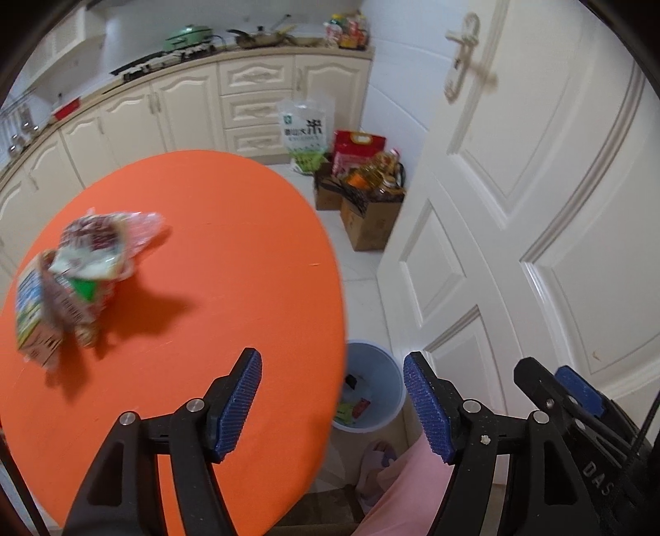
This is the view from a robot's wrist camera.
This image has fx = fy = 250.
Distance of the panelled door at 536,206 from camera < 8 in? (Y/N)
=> N
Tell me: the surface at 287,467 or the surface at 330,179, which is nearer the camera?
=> the surface at 287,467
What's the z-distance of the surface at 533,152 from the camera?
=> 10.3 in
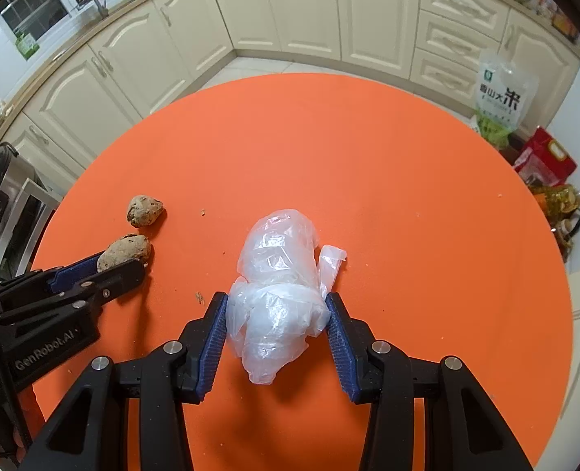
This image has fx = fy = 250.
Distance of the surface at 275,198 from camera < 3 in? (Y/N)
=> N
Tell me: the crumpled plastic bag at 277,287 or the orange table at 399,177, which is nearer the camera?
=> the crumpled plastic bag
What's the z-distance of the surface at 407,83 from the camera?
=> 43.4 in
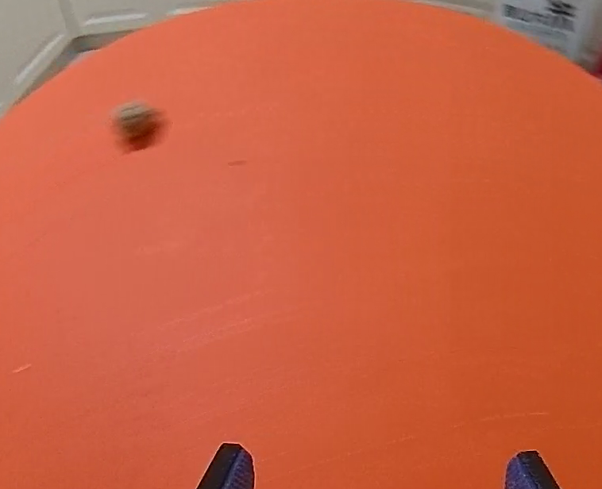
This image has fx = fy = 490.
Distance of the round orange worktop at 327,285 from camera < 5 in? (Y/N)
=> N
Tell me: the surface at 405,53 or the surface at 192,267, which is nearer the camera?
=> the surface at 192,267
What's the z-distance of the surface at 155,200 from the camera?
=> 11.1 in
